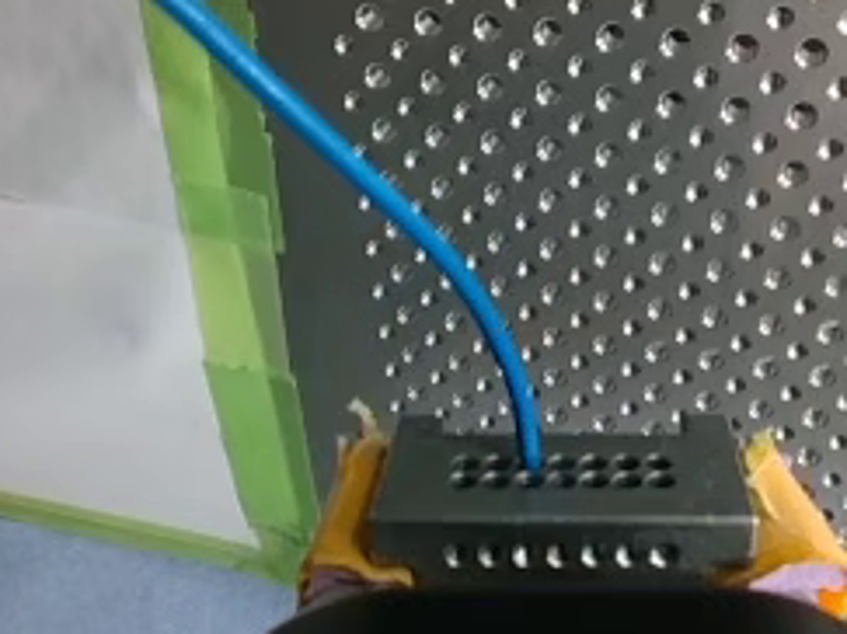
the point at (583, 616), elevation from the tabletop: 25.3cm
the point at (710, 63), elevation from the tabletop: 0.0cm
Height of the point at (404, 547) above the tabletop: 23.2cm
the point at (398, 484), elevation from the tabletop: 22.5cm
